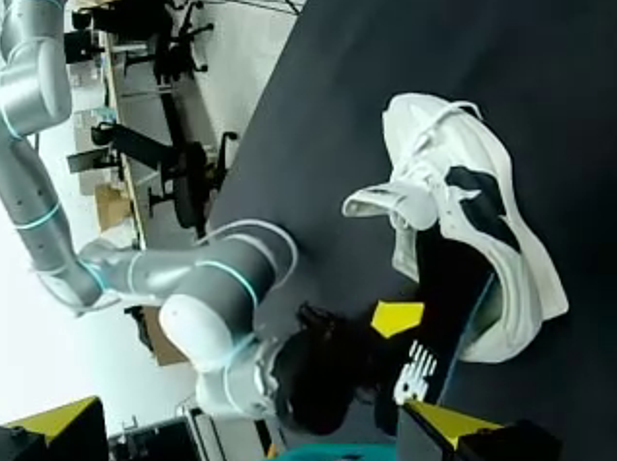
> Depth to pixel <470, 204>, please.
34.4 cm.
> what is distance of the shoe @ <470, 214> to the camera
34.0 cm.
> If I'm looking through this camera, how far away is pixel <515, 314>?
30.9 cm.
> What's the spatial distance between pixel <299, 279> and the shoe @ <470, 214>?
48.4 cm.
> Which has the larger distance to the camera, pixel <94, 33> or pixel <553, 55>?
Pixel <94, 33>.
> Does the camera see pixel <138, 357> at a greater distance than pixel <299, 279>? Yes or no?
Yes.
